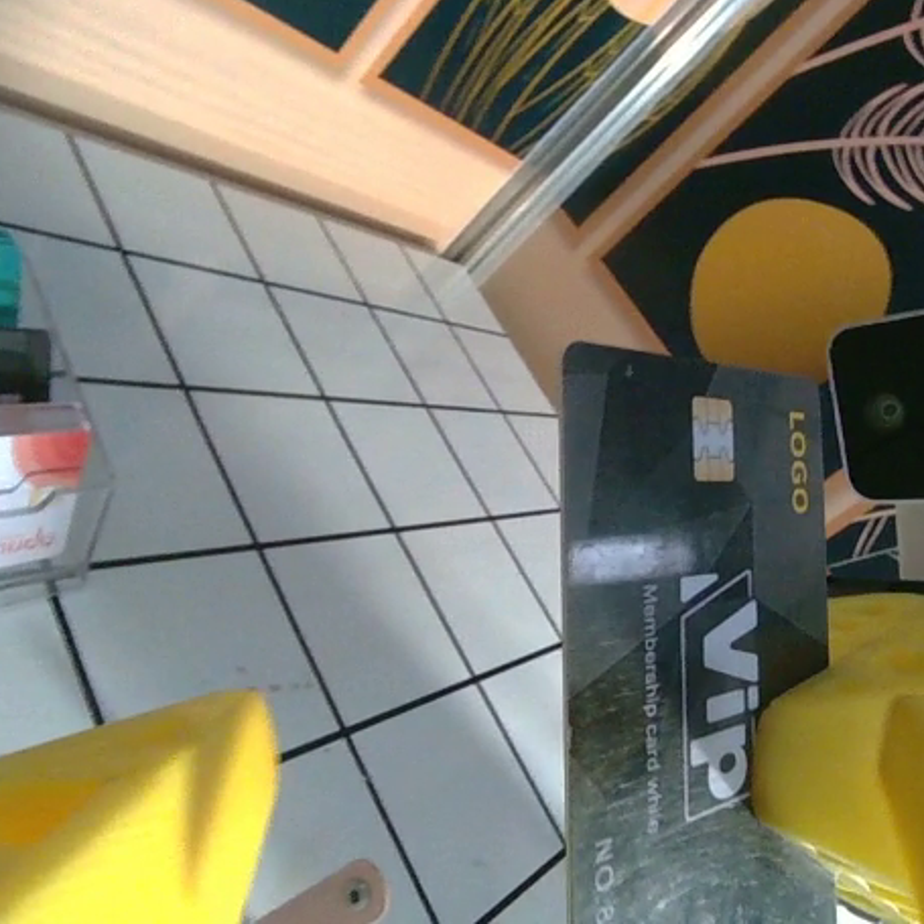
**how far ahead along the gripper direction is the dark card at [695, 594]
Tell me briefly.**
It's 0.013 m.

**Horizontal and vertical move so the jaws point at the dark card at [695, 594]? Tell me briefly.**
Move the gripper 0.015 m to the right and 0.010 m up.

